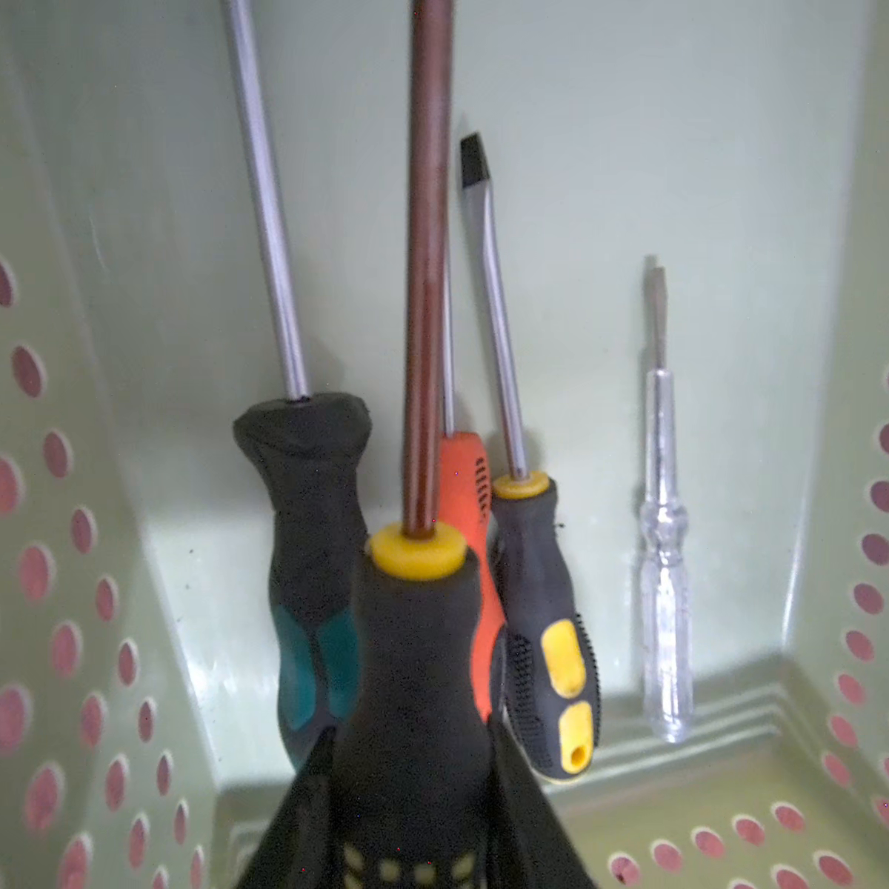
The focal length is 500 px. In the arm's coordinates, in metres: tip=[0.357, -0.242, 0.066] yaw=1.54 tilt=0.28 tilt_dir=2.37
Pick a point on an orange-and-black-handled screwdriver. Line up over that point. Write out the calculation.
Orange-and-black-handled screwdriver: pixel (468, 476)
Spot straight below the gripper: (419, 731)
Offset right in the image ≈ 0.019 m
Offset up in the image ≈ 0.035 m
Image right, in the arm's axes = (cos(yaw), sin(yaw)) = (cos(1.54), sin(1.54)) = (0.031, 1.000)
Image up, in the arm's axes = (-sin(yaw), cos(yaw)) = (-1.000, 0.031)
Move = offset right * image right + offset up * image up = 0.019 * (0.031, 1.000) + 0.035 * (-1.000, 0.031) = (-0.034, 0.020) m
New position = tip + move = (0.357, -0.242) + (-0.034, 0.020) = (0.323, -0.222) m
Length of the move = sqrt((-0.034)^2 + 0.020^2) = 0.039 m
Lined up to begin with (within 0.02 m)? 0.039 >= 0.02, so no
